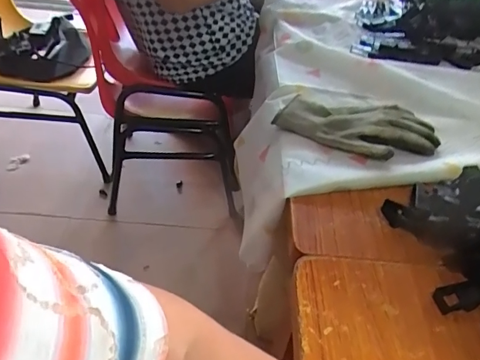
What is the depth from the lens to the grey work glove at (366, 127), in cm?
60.3
